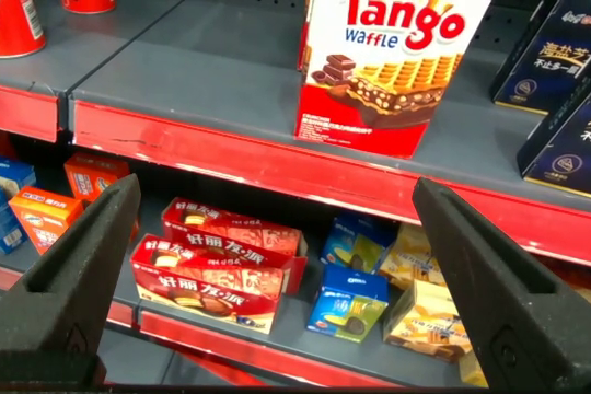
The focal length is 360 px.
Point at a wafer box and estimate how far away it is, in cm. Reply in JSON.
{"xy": [253, 240], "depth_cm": 59.2}
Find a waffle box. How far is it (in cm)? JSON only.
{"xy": [387, 44], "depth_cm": 23.0}
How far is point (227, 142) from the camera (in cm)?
29.7
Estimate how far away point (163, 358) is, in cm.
88.5
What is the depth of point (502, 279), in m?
0.084
